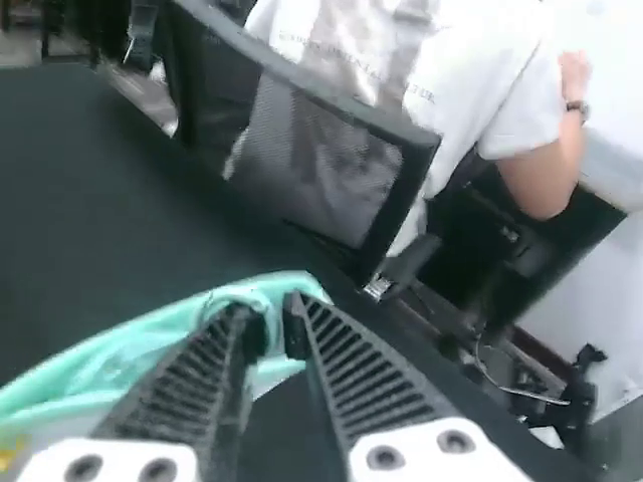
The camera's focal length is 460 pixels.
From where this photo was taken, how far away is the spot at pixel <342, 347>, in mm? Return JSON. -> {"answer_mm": 105}
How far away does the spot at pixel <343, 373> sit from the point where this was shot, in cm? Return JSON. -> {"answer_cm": 9.7}
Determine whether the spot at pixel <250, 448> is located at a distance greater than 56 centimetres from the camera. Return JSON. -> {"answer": false}
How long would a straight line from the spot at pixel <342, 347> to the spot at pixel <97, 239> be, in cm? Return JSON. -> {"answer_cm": 41.1}
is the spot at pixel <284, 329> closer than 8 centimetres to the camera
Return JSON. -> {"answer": false}
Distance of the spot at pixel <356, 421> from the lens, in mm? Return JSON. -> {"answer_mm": 83}
